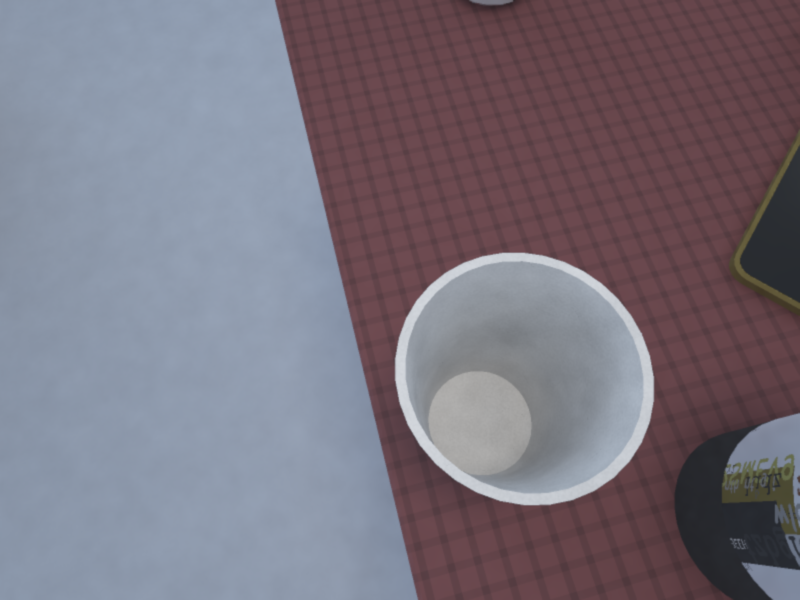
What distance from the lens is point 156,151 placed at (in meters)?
1.279

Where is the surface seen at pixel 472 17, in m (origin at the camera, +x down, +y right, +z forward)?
(-0.182, 0.047, 0.358)

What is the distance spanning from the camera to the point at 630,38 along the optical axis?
35.1 cm

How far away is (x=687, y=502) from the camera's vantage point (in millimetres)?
239

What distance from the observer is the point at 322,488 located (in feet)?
3.311

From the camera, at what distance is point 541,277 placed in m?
0.186

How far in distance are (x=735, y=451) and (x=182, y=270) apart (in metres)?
1.126

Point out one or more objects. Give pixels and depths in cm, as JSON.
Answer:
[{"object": "cup", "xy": [524, 378], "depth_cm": 25.2}]

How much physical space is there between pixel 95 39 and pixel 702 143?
154.7 cm

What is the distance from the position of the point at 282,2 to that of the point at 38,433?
101.7cm

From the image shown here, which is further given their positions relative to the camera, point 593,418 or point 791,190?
point 791,190

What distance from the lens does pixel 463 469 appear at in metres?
0.252

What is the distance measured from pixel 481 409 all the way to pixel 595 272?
0.097 m

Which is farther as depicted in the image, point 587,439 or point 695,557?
point 695,557

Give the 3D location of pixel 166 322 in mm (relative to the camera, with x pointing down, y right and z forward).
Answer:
(46, -475, 1127)

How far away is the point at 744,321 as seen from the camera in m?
0.282

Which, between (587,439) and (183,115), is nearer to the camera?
(587,439)

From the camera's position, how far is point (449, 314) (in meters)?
0.200
